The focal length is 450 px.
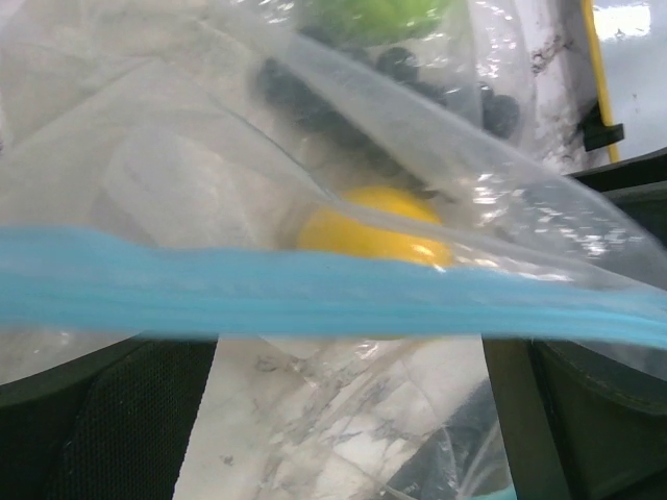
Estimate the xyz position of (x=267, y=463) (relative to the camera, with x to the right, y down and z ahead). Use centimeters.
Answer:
(-3.3, 10.7, 22.8)

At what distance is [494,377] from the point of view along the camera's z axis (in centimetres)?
13.4

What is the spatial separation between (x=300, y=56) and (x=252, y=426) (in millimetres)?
176

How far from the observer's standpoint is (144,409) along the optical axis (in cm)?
10.4

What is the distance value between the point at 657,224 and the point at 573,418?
105 mm

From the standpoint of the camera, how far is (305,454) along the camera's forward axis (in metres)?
0.24

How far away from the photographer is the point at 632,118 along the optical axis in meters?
0.34

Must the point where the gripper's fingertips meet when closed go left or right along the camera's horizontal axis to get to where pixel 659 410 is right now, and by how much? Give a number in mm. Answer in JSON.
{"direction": "right", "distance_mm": 40}

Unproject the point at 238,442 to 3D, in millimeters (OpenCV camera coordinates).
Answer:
(-45, 91, 217)

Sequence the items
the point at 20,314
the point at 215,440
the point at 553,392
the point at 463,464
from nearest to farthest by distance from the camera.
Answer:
the point at 553,392 → the point at 20,314 → the point at 215,440 → the point at 463,464

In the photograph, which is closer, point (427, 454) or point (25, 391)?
point (25, 391)

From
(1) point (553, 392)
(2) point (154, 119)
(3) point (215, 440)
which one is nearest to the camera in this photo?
(1) point (553, 392)

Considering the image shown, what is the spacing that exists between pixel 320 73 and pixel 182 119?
0.07m

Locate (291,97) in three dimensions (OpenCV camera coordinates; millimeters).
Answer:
(-19, -70, 209)

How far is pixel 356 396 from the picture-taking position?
0.846 ft

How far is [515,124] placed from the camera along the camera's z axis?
12.02 inches

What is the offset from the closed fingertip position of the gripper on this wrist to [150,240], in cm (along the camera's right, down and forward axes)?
(-7.5, -2.4, 3.0)

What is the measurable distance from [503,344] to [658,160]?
5.21 inches

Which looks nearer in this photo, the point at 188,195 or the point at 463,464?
the point at 188,195

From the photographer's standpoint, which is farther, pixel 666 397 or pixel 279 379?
pixel 279 379

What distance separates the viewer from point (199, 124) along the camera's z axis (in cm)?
18.8

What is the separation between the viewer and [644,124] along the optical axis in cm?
33.9

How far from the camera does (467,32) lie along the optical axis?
0.27 m

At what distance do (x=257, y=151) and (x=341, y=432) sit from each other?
160mm

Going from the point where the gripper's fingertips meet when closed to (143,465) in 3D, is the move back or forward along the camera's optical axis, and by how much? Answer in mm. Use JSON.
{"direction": "back", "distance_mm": 45}

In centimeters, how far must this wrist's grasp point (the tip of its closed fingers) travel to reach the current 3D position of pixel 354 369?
11.5

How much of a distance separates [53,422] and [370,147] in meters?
0.18
